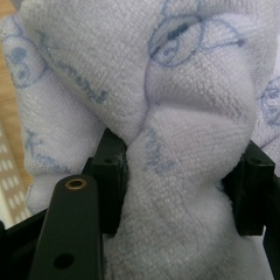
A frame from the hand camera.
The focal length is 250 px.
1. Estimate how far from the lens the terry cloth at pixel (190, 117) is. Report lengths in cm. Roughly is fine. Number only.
7
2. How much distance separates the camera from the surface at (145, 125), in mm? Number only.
83
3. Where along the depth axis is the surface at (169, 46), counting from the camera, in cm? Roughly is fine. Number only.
8
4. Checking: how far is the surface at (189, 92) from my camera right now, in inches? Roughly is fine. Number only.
3
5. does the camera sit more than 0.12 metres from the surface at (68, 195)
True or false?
false
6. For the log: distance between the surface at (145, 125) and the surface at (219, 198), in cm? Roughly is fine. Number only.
3
